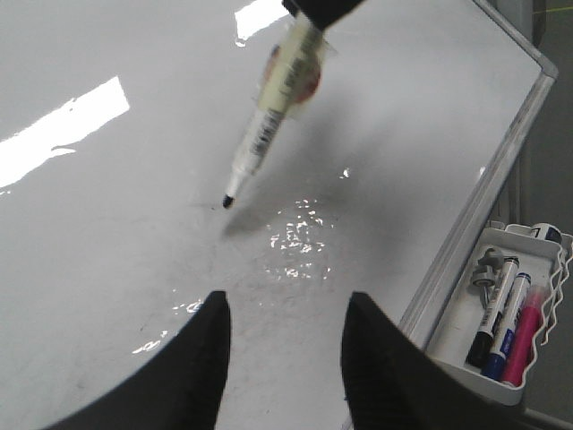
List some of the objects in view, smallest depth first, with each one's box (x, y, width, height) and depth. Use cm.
- blue marker: [482, 273, 49, 108]; 41.2 cm
- pink marker: [500, 285, 48, 102]; 43.5 cm
- white plastic tray: [426, 225, 147, 181]; 50.9 cm

